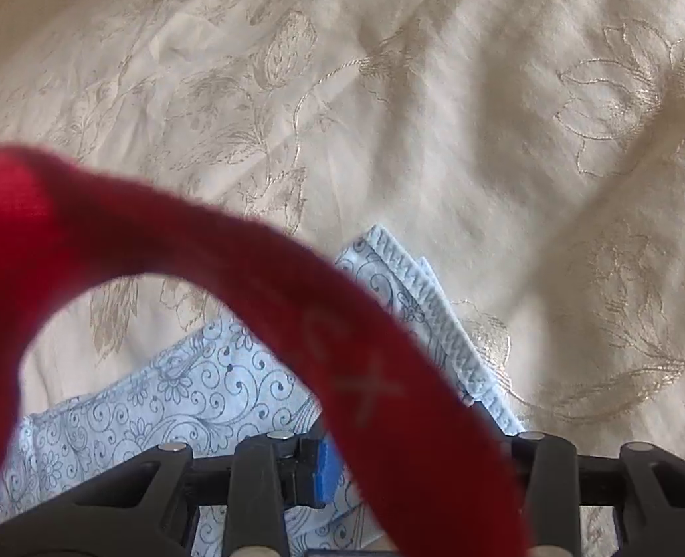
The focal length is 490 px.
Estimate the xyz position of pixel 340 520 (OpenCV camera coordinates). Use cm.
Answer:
(-0.3, 8.6, 16.2)

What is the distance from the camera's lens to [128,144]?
0.351 metres

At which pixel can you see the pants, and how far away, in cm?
(240, 389), 20.5 cm

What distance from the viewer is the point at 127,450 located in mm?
213

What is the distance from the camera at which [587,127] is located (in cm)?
17.3

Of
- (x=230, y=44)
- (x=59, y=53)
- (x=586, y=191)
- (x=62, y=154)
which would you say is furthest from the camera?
(x=59, y=53)

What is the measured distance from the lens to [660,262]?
0.143 meters

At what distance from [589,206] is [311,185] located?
0.422 ft

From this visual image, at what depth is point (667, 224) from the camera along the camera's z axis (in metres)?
0.144

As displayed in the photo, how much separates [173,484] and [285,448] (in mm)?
28

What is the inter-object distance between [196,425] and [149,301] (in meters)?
0.081

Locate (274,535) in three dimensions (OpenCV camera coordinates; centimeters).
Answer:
(-1.1, 3.6, 6.4)

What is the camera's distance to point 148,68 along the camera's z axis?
0.406 m

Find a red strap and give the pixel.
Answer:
[265,290]

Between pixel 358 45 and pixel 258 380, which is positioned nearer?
pixel 258 380

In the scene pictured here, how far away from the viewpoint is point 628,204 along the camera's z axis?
0.158 metres

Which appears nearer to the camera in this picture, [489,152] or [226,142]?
[489,152]

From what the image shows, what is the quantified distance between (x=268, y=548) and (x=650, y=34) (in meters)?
0.212

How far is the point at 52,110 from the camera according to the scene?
1.593 ft
